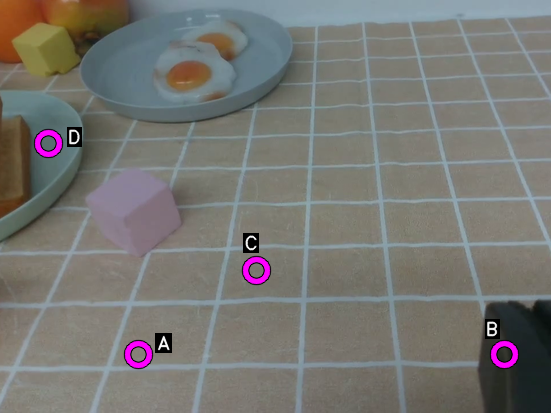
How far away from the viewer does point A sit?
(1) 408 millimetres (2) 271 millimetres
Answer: 2
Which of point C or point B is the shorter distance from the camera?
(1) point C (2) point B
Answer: 2
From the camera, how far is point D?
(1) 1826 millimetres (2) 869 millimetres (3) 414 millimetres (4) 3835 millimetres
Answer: 3
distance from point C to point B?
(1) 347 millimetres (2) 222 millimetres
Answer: 2
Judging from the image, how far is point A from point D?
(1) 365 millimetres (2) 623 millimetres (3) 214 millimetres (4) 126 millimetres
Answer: 3
